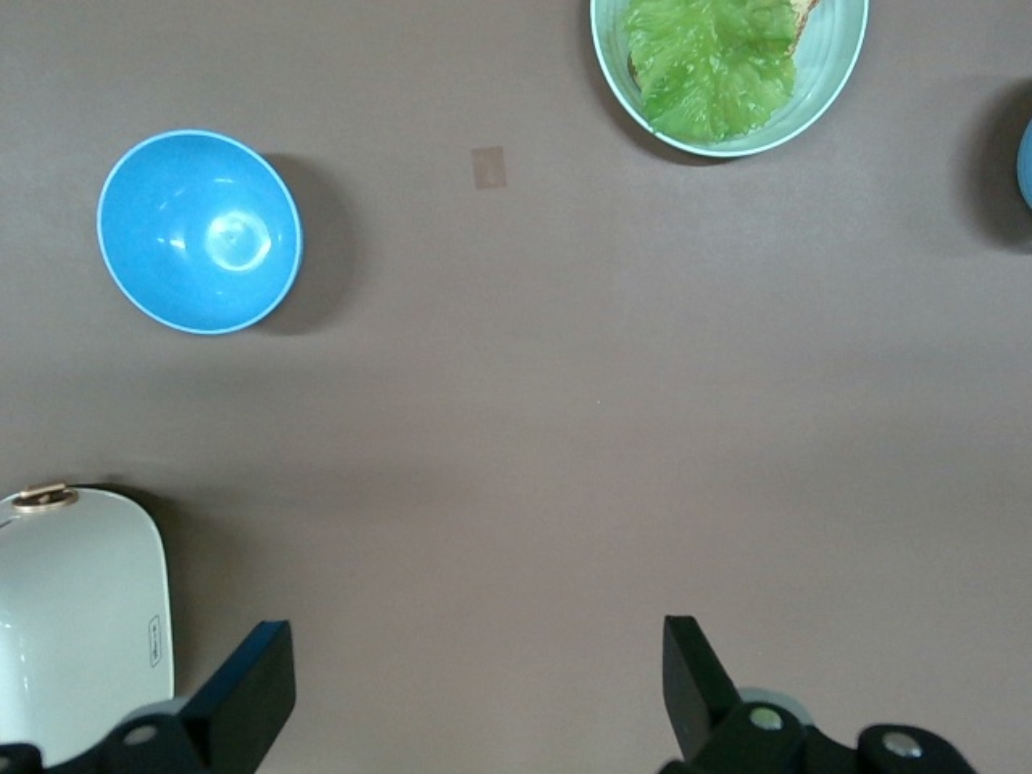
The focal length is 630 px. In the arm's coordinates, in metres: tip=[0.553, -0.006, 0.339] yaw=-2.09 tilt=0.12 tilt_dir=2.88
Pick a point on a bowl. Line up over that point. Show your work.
Bowl: at (199, 224)
Spot straight below the gripper: (494, 383)
Offset right in the image ≈ -0.216 m
Offset up in the image ≈ 0.128 m
Image right, in the arm's axes = (cos(yaw), sin(yaw)) = (cos(-2.09), sin(-2.09)) = (-0.496, -0.868)
Image up, in the arm's axes = (-sin(yaw), cos(yaw)) = (0.868, -0.496)
Move = offset right × image right + offset up × image up = -0.216 × (-0.496, -0.868) + 0.128 × (0.868, -0.496) = (0.218, 0.124) m
Goal = tip + move = (0.553, -0.006) + (0.218, 0.124) = (0.771, 0.118) m
Distance to move = √(0.218² + 0.124²) = 0.251 m
Already lined up (within 0.02 m)? 0.251 ≥ 0.02, so no
